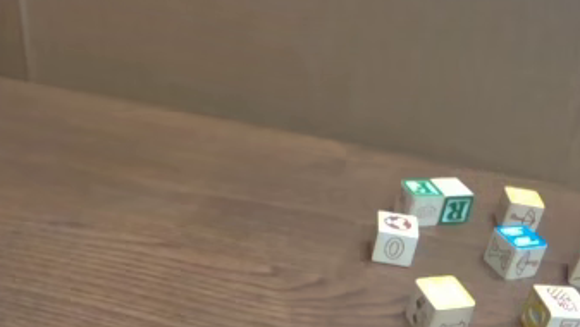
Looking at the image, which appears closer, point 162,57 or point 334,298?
point 334,298

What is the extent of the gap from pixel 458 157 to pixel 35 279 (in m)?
0.45

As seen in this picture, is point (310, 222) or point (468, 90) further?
point (468, 90)

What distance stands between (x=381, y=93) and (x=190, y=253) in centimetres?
30.7

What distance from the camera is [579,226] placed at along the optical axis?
52.1 centimetres

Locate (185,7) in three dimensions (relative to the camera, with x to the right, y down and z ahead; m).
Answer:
(-0.117, -0.173, 0.638)

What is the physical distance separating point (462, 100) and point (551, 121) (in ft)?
0.31

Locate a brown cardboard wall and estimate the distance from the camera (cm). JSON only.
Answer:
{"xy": [343, 12], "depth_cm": 59.4}

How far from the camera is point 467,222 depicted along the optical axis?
0.50 metres

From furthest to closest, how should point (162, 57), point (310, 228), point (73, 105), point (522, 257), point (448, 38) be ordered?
point (162, 57), point (73, 105), point (448, 38), point (310, 228), point (522, 257)

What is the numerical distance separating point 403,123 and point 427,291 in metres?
0.30

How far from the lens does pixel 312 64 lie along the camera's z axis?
625mm

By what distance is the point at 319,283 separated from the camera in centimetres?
39.4

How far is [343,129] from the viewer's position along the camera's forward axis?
0.65 m

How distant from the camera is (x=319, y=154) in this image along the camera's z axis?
59.4 cm

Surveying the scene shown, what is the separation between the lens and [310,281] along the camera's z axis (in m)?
0.40

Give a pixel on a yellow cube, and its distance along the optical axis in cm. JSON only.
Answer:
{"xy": [444, 305], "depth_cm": 34.1}

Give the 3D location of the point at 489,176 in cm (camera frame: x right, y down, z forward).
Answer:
(21.3, 1.4, 59.6)

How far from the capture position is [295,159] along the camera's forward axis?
1.883ft
